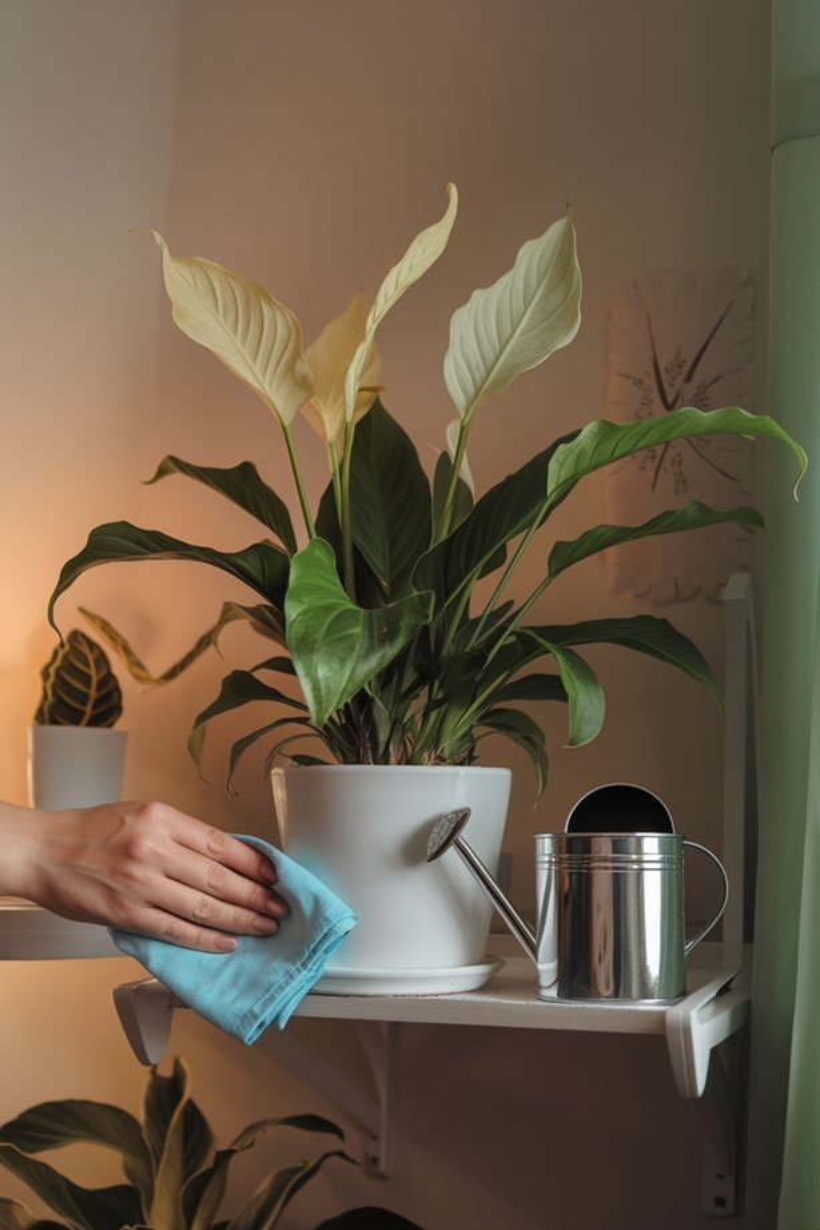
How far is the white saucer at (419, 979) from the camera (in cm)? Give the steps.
Edge pixels: (314, 985), (493, 977)
Actual span ≈ 12.4 cm
Apparent span = √((493 - 314)² + (985 - 977)²) = 179 px
Focal length ≈ 1220 px
Depth = focal length × actual span / apparent span = 1220 × 12.4 / 179 = 84.5 cm
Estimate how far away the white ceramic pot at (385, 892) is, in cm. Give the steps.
Edge pixels: (273, 804), (509, 804)
Actual span ≈ 16.4 cm
Apparent span = 509 - 273 = 236 px
Depth = focal length × actual span / apparent span = 1220 × 16.4 / 236 = 84.8 cm
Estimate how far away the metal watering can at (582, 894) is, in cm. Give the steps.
Edge pixels: (426, 860), (721, 862)
Actual span ≈ 19.6 cm
Apparent span = √((721 - 426)² + (862 - 860)²) = 295 px
Depth = focal length × actual span / apparent span = 1220 × 19.6 / 295 = 81.1 cm
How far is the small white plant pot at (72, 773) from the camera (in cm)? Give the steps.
Edge pixels: (29, 766), (124, 766)
Actual span ≈ 9.9 cm
Apparent span = 124 - 29 = 95 px
Depth = focal length × actual span / apparent span = 1220 × 9.9 / 95 = 127.1 cm
